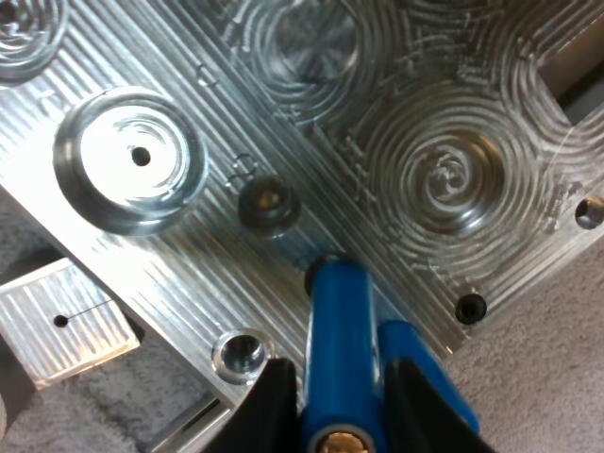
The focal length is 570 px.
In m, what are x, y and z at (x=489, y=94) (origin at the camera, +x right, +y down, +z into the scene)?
(0.051, -0.040, 0.165)

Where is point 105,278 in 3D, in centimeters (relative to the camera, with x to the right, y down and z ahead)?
(-5.8, 1.2, 16.5)

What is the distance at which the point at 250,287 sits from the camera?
6.74 inches

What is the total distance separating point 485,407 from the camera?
0.862ft

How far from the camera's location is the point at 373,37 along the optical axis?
6.17 inches

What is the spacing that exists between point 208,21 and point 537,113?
0.096 metres

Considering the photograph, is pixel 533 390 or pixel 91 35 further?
pixel 533 390

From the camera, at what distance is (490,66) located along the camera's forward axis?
0.163 meters

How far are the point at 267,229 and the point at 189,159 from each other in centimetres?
3.0

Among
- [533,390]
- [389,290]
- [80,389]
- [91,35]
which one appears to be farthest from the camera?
[533,390]

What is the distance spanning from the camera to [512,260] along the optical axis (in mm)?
180

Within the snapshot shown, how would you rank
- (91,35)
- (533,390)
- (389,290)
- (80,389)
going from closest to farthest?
(91,35)
(389,290)
(80,389)
(533,390)

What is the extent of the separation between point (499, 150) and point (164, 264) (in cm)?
10.3

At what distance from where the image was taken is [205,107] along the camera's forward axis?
15.6 cm

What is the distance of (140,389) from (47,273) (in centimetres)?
7.1

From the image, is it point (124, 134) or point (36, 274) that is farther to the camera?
point (36, 274)

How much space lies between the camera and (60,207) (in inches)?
6.25

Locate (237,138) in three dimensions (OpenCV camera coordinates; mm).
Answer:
(-20, -27, 159)

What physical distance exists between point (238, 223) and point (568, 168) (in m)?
0.100

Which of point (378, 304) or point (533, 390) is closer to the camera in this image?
point (378, 304)

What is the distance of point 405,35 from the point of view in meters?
0.158

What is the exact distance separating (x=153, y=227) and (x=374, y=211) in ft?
0.210

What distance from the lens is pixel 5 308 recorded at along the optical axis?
0.192m
